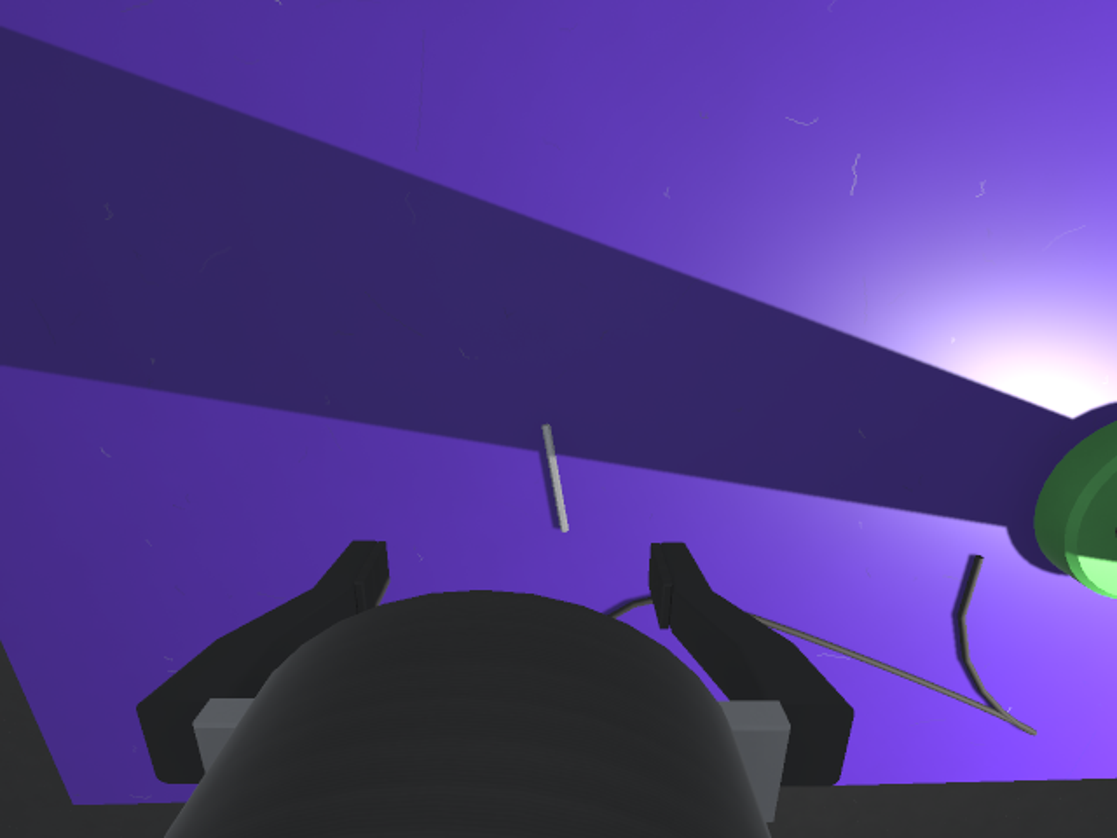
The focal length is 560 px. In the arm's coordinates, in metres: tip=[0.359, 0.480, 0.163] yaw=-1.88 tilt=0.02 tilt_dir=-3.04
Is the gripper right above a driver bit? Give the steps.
Driver bit: at (555, 477)
Spot straight below the gripper: (532, 429)
Error right in the image ~ 0.010 m
Error up in the image ~ -0.023 m
Image right, in the arm's axes = (cos(yaw), sin(yaw)) = (cos(-1.88), sin(-1.88)) = (-0.304, -0.953)
Image up, in the arm's axes = (-sin(yaw), cos(yaw)) = (0.953, -0.304)
Move = error right * image right + error up * image up = 0.010 * (-0.304, -0.953) + (-0.023) * (0.953, -0.304) = (-0.025, -0.003) m
Target = tip + move = (0.359, 0.480) + (-0.025, -0.003) = (0.334, 0.477) m
Distance to move = sqrt((-0.025)**2 + (-0.003)**2) = 0.025 m
Lined up (within 0.02 m)? 0.025 >= 0.02, so no
